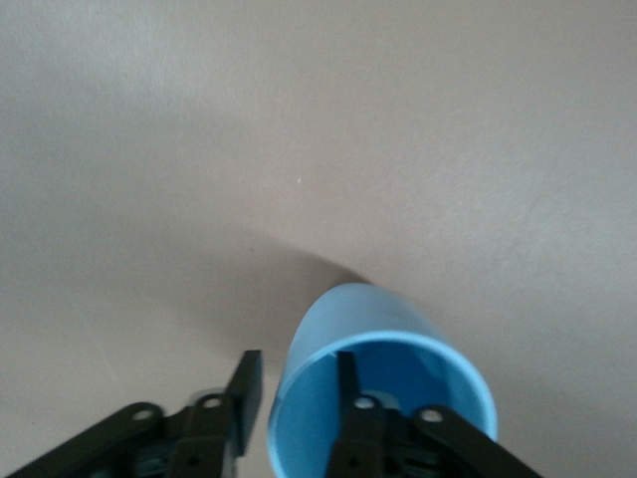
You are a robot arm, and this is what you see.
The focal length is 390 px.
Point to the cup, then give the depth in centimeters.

(349,308), 15.9 centimetres

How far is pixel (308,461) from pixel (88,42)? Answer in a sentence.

Taking depth into account, pixel (308,461) and pixel (88,42) are 22.4 centimetres apart.

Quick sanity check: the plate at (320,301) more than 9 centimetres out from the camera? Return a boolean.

This photo doesn't show any plate.

